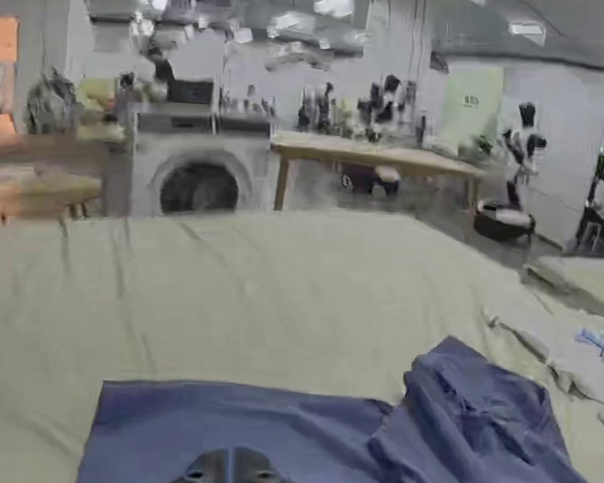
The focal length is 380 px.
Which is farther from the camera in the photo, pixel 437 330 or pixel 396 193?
pixel 396 193

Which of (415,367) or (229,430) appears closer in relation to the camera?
(229,430)

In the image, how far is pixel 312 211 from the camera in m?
1.272

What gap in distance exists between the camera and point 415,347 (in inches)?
23.78

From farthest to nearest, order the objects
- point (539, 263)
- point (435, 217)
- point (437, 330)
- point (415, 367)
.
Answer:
point (435, 217)
point (539, 263)
point (437, 330)
point (415, 367)

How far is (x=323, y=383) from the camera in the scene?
481 millimetres

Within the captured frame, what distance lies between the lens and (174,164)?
149.6 cm

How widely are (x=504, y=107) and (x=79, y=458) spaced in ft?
18.371

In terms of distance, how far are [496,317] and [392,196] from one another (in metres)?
4.226

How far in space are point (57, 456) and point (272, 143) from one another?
1.541m

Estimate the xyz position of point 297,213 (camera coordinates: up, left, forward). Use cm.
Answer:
(8.9, 1.5, 122.7)

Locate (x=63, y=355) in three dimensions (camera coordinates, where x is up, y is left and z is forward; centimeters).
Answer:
(-14.6, 30.7, 40.7)

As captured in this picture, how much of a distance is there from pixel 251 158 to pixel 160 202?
0.437 metres

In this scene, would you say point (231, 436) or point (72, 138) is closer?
point (231, 436)

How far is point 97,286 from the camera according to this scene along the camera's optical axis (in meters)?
0.591

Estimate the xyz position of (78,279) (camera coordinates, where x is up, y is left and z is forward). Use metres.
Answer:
(-0.063, 0.400, 0.597)

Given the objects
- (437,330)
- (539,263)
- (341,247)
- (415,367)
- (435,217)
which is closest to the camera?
(415,367)

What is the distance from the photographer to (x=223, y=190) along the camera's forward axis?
5.436ft

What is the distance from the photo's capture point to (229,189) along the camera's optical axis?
1.668 metres

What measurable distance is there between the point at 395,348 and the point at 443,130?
18.575ft

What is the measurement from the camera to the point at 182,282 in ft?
2.175

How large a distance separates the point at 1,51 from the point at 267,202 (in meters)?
5.811

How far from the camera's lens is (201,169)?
1566 millimetres
